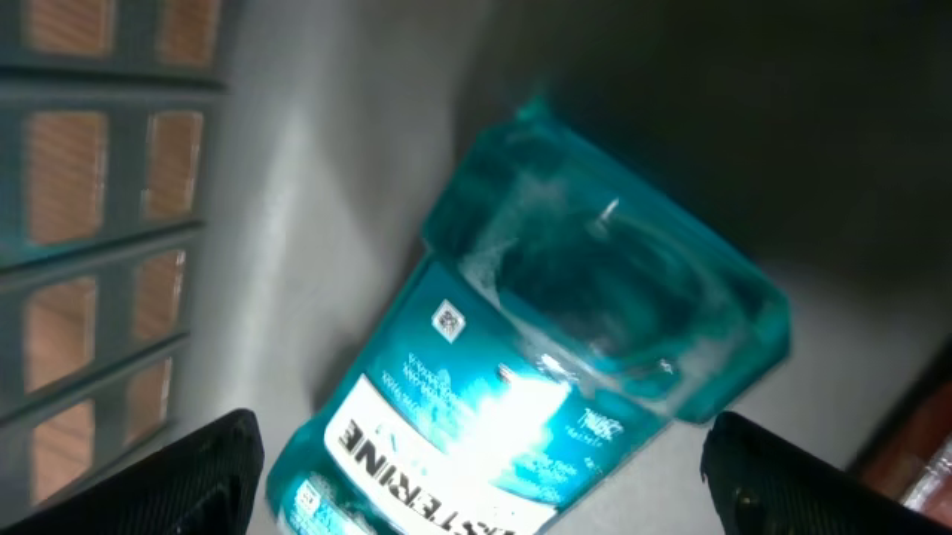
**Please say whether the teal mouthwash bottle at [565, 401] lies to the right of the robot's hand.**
Yes.

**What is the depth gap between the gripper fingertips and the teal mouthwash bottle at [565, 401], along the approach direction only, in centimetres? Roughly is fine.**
1 cm.

